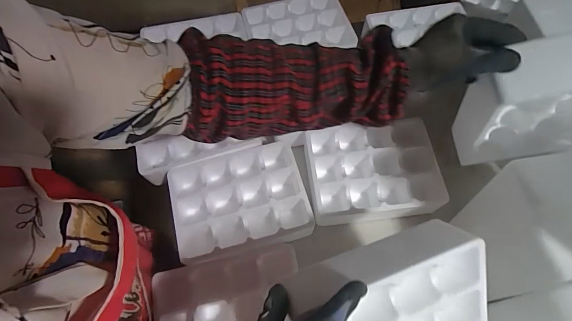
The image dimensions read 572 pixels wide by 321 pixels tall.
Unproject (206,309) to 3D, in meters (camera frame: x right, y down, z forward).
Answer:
(-0.139, 0.261, 0.583)

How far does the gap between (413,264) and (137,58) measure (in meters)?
0.34

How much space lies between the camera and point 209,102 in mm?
350

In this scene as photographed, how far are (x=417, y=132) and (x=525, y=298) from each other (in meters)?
0.34

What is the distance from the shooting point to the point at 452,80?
1.152 feet

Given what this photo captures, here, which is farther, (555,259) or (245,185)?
(245,185)

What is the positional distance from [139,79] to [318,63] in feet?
0.58

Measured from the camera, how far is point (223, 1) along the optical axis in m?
0.82

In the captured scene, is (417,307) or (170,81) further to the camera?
(417,307)

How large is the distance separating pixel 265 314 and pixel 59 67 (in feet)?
0.88

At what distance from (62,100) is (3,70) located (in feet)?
0.13

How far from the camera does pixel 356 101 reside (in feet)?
1.17

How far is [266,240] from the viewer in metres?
0.58

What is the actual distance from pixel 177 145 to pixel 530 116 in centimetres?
60.5

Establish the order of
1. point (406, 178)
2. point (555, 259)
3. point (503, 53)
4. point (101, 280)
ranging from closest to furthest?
point (101, 280), point (503, 53), point (555, 259), point (406, 178)

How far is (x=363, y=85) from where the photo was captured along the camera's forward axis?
345mm

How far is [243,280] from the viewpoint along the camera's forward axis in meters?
0.56

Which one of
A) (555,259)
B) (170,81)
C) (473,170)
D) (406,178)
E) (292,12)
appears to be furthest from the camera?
(292,12)

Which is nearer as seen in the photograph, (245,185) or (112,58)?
(112,58)

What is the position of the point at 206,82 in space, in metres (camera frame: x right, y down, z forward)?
(-0.081, -0.080, 0.340)

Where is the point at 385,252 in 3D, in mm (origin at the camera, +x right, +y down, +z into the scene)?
(116, 108, 387)

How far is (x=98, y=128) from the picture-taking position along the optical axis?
291mm

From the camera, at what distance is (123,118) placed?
0.977 ft
